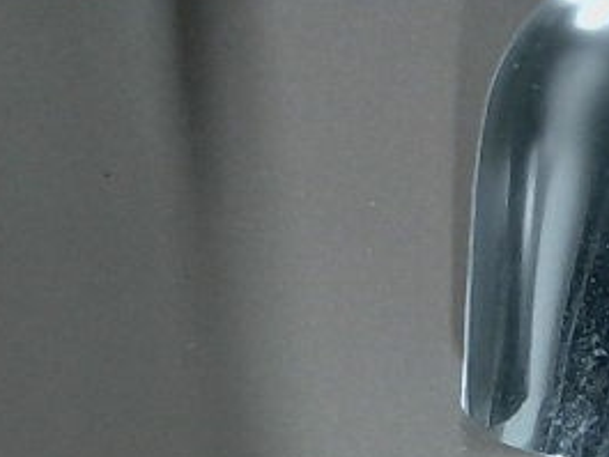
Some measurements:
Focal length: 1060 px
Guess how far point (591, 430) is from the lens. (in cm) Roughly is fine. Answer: approx. 29 centimeters
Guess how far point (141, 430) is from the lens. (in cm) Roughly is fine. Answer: approx. 32 centimeters
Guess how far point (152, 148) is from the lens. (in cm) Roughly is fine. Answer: approx. 31 centimeters
